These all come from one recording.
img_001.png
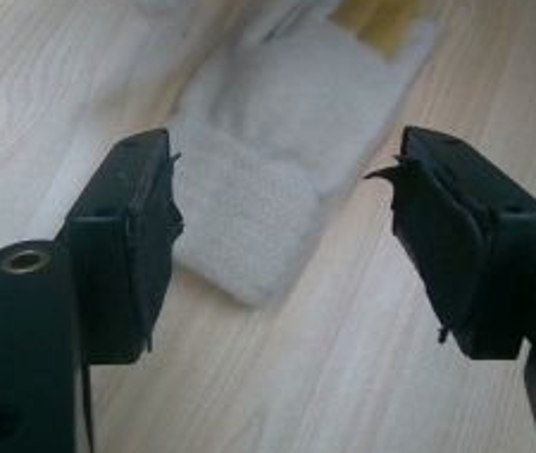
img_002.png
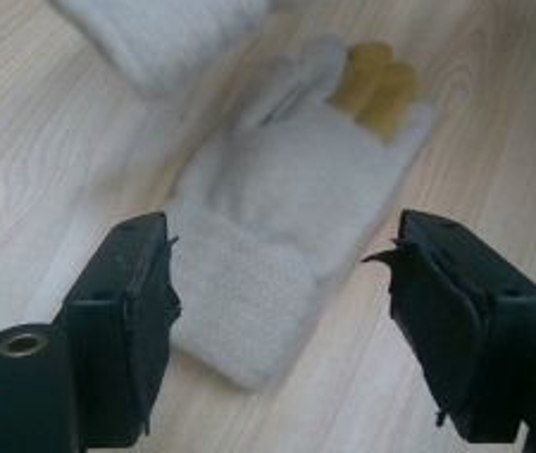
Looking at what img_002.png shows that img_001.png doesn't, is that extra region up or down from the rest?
up
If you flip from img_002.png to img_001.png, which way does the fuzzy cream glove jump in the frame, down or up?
up
